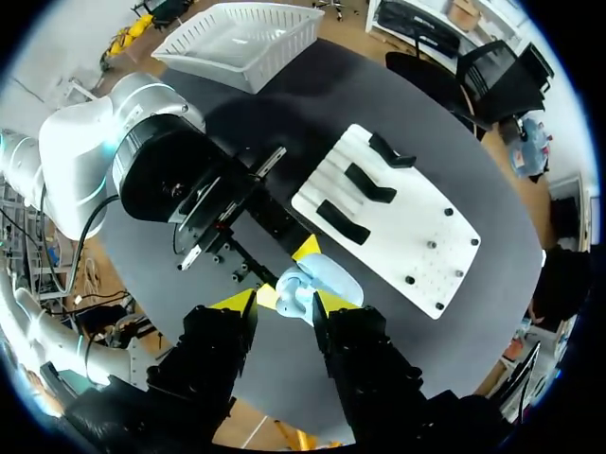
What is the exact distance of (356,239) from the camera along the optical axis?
0.729ft

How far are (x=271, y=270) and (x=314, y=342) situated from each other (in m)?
0.13

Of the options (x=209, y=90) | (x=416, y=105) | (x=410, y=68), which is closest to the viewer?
(x=416, y=105)

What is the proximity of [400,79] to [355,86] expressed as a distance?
10.7cm

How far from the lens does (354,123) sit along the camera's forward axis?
27.5cm

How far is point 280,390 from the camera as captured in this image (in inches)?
9.80

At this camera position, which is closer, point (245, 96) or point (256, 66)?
point (256, 66)

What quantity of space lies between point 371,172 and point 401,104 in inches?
6.37

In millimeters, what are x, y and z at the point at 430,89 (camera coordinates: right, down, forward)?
(642, -610, 610)

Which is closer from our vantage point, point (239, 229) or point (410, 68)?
point (239, 229)

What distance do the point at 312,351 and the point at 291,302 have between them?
19.3 centimetres

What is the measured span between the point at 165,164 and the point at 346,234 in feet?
0.67

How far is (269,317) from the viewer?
26.3 centimetres

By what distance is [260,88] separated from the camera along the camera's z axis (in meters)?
0.30

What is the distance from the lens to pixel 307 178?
0.27 metres

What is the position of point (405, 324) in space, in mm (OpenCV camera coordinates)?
(172, 158, 238)

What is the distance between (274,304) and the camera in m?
0.14

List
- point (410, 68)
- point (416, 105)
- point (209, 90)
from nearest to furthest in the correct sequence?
point (416, 105) < point (209, 90) < point (410, 68)

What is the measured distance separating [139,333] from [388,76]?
1425 mm

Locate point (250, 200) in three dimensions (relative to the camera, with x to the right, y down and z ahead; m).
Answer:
(-0.030, -0.015, 0.142)

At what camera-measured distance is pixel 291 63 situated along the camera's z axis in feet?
0.98

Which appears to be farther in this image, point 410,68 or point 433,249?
point 410,68

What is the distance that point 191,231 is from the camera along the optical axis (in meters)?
0.14
